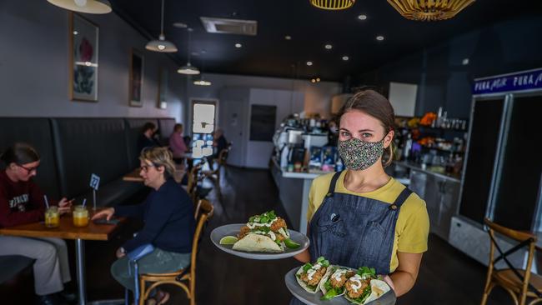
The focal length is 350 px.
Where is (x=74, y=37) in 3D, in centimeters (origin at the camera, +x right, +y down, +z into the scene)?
(-243, -142, 429)

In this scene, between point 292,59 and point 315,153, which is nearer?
point 315,153

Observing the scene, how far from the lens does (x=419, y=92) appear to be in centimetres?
732

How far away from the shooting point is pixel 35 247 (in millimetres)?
2594

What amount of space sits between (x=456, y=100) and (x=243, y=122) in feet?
23.0

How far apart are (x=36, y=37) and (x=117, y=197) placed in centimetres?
213

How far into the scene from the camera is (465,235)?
14.7 ft

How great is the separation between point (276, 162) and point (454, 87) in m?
3.50

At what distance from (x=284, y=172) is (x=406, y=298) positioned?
1.90 m

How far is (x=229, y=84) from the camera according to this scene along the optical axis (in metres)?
13.0

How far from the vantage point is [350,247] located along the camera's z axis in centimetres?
126

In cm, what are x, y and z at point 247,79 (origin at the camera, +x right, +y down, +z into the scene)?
(-89, -273, 1300)

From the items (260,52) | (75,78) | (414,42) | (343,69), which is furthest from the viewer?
(343,69)

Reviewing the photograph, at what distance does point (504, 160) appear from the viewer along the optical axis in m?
3.97

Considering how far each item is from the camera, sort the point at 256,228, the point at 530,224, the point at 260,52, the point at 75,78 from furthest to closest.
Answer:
the point at 260,52 → the point at 75,78 → the point at 530,224 → the point at 256,228

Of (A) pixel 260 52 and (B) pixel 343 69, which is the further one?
(B) pixel 343 69

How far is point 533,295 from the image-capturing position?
2562 millimetres

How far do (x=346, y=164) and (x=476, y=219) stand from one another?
3.98m

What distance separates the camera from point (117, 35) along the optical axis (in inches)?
231

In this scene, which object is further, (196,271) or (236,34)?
(236,34)

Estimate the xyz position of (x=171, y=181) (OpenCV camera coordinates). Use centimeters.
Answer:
(-73, 21, 254)

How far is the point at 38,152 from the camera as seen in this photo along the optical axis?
3533 millimetres

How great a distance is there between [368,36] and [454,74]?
165 centimetres
